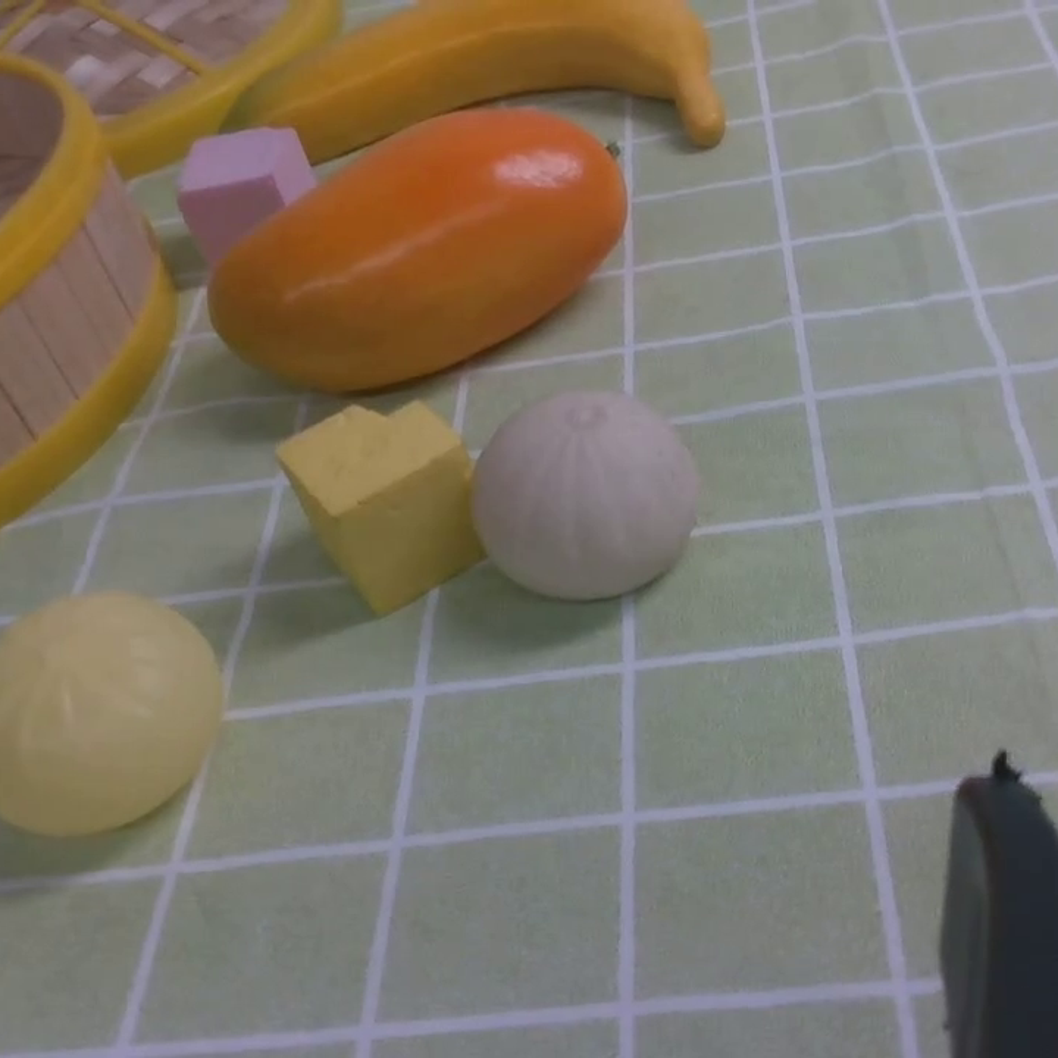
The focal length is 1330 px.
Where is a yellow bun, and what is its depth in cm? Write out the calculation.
Position in the image: (90, 714)
Opposite edges: (36, 610), (140, 817)
Size in the image = √((140 - 36)² + (817 - 610)²) = 232 px
Actual size ≈ 5.0 cm
Depth = focal length · actual size / size in the image = 1330 · 5.0 / 232 = 28.7 cm
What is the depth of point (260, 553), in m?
0.347
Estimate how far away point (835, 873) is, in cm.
24.9
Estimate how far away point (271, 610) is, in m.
0.330
